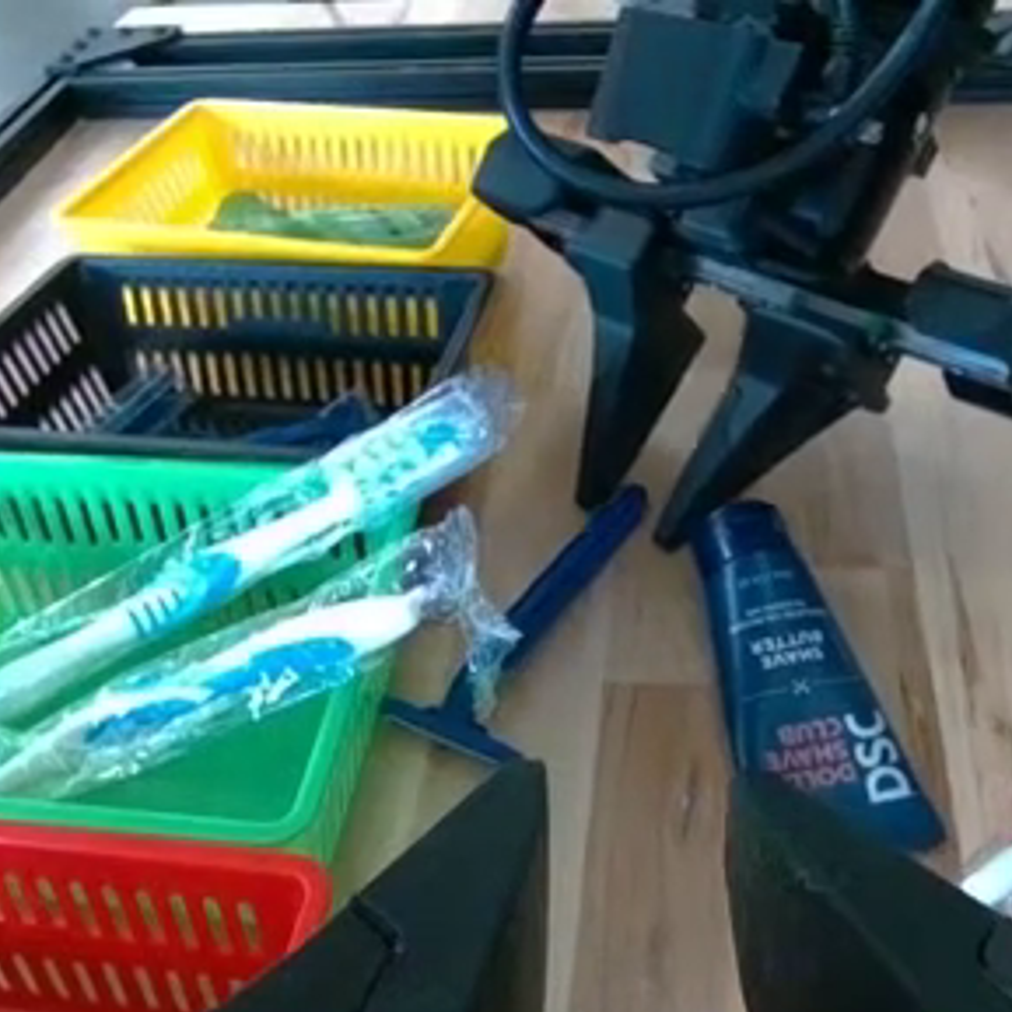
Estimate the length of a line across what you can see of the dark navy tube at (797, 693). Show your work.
Real size ≈ 3.6 cm
Endpoints: (730, 730), (856, 662)
Apparent size = √((856 - 730)² + (730 - 662)²) = 143 px
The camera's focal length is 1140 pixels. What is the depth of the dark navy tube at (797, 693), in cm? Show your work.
Depth = focal length · real size / apparent size = 1140 · 3.6 / 143 = 28.7 cm
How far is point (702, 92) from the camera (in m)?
0.266
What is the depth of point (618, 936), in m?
0.254
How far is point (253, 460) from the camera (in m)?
0.295
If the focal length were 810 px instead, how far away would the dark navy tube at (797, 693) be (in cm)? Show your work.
Depth = focal length · real size / apparent size = 810 · 3.6 / 143 = 20.4 cm
